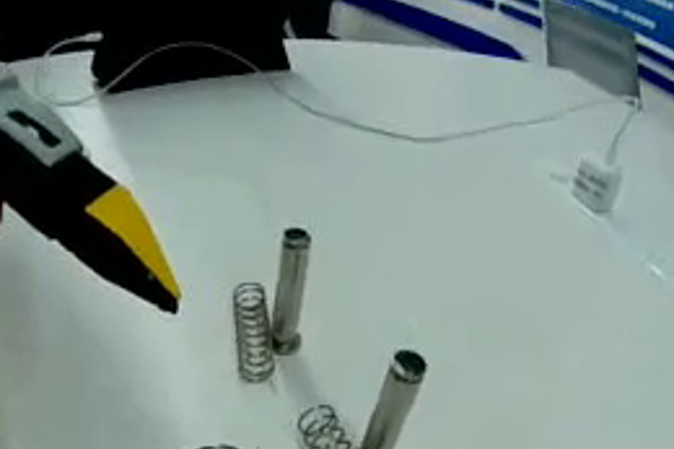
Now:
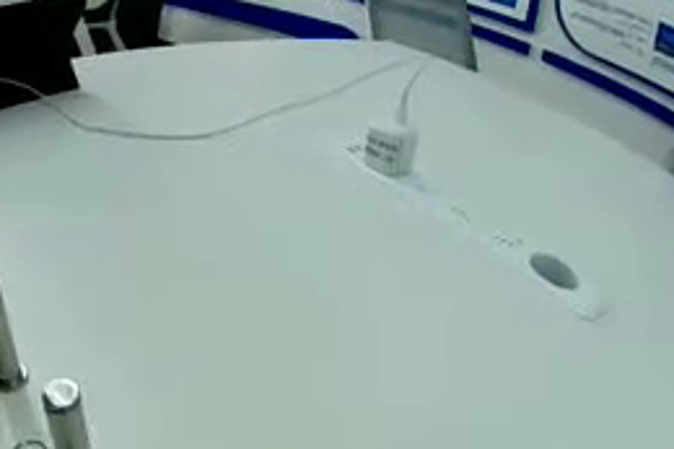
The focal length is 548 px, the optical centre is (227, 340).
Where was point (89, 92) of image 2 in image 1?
[300, 75]
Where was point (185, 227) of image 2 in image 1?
[426, 225]
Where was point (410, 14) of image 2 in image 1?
[583, 45]
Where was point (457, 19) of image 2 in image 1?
[626, 56]
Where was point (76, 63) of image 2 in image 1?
[287, 45]
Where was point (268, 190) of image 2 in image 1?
[493, 204]
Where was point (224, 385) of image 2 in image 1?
[481, 381]
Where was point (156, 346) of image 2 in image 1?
[418, 335]
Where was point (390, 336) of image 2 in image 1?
[608, 362]
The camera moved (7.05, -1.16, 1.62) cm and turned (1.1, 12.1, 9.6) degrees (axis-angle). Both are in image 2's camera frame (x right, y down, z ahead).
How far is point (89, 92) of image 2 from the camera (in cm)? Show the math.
Same point in image 1: (300, 75)
Lens distortion: too large to triangulate
Estimated depth ≈ 57.4 cm
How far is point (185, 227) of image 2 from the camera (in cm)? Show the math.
Same point in image 1: (426, 225)
Lens distortion: too large to triangulate
Estimated depth ≈ 34.2 cm
